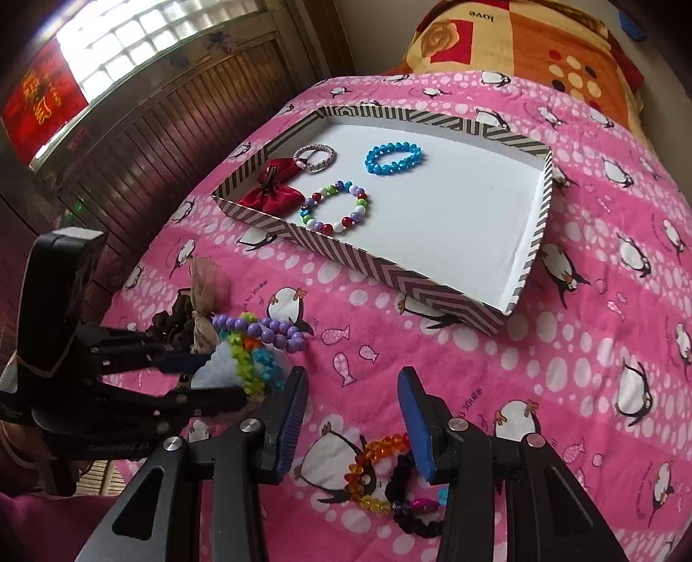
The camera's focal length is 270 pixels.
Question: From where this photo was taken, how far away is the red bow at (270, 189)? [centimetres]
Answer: 26.9 cm

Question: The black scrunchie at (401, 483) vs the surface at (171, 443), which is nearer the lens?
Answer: The surface at (171, 443)

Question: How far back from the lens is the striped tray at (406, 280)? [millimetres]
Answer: 167 mm

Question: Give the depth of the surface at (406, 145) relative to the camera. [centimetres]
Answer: 26.5 cm

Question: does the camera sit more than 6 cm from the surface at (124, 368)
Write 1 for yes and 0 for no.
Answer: 1

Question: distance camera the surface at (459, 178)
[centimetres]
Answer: 23.2 cm

